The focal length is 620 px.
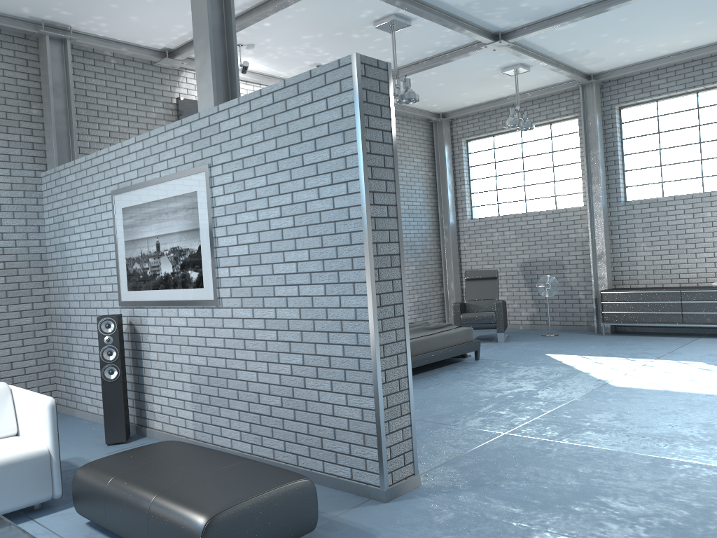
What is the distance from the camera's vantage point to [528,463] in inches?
155

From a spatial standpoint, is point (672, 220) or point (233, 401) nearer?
point (233, 401)

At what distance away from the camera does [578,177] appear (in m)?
10.2

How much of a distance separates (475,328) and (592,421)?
4.70m

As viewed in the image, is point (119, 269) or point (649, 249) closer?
point (119, 269)

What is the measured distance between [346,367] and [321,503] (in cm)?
77

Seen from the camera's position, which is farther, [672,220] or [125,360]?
[672,220]

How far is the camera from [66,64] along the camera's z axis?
21.3ft

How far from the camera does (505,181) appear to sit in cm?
1117

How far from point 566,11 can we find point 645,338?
4626 mm

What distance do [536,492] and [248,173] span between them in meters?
2.64

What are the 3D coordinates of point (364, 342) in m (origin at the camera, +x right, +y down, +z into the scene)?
(0.03, 0.42, 3.50)

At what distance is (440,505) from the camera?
336cm

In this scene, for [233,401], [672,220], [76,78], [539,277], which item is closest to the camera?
[233,401]

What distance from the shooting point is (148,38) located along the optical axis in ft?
22.7

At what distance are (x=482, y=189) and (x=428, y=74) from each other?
3.10m

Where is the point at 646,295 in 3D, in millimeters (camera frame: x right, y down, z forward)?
(4147, 378, 8937)

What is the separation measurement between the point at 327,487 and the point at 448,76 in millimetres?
7014

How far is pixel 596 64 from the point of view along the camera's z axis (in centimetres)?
908

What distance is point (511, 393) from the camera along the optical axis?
594 cm

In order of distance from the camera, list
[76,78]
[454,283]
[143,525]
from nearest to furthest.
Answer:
1. [143,525]
2. [76,78]
3. [454,283]

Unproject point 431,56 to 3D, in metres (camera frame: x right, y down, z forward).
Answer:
(0.97, -2.81, 8.20)

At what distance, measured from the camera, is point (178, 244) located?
186 inches
